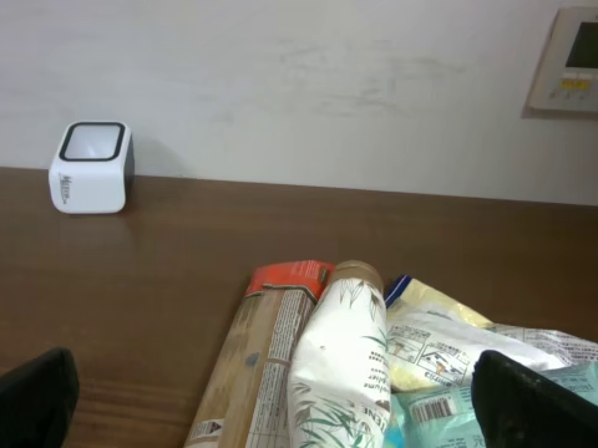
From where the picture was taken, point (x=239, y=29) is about 0.525 meters away.
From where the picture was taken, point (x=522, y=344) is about 0.294 meters away.
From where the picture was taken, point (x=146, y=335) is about 0.331 meters away.
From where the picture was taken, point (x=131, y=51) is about 0.540 meters away.
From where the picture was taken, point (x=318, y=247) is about 0.478 meters away.
